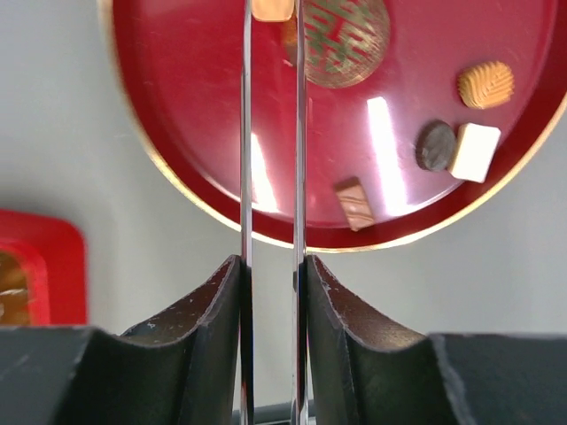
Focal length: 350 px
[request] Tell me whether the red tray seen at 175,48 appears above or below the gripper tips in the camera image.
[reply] Above
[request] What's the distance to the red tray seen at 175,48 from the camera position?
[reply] Approx. 0.244 meters
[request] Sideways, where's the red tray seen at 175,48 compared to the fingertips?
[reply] Left: 0.072 meters
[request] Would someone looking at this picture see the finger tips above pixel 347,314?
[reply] Yes
